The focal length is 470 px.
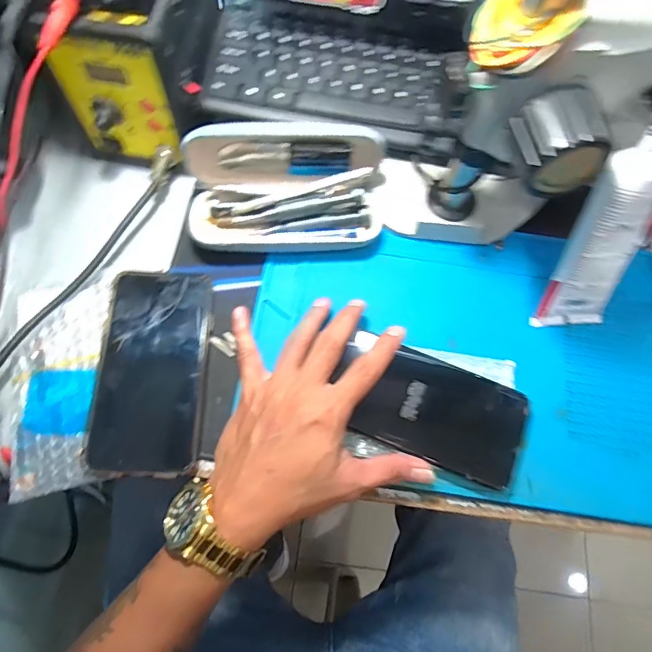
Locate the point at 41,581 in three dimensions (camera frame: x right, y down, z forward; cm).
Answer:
(-31.0, 27.9, 51.3)

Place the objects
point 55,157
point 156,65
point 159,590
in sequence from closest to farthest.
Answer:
point 159,590, point 156,65, point 55,157

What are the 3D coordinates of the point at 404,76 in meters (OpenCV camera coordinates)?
(0.069, -0.218, 0.412)

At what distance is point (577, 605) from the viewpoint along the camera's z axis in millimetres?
967

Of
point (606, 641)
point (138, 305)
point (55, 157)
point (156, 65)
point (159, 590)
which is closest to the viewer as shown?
point (159, 590)

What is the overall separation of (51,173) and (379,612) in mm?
525

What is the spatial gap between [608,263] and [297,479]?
0.267 m

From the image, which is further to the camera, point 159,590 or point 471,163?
point 471,163

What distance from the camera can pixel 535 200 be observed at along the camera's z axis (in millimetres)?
425

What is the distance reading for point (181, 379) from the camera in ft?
1.176

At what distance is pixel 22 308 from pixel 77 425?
0.108 m

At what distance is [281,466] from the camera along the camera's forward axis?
0.992ft

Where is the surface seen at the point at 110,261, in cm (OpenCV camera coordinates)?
(-18.0, -5.3, 39.3)

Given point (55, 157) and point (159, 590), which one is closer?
point (159, 590)

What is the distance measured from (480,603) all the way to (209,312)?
0.378 meters

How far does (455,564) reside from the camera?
478 millimetres

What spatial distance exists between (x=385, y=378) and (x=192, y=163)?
234 mm

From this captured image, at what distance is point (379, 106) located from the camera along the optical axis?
405 millimetres

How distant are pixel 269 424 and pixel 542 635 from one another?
3.419ft

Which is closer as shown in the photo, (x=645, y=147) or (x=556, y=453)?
(x=645, y=147)

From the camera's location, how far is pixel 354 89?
15.88 inches

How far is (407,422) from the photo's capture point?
34.7cm

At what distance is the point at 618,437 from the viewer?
0.361 meters
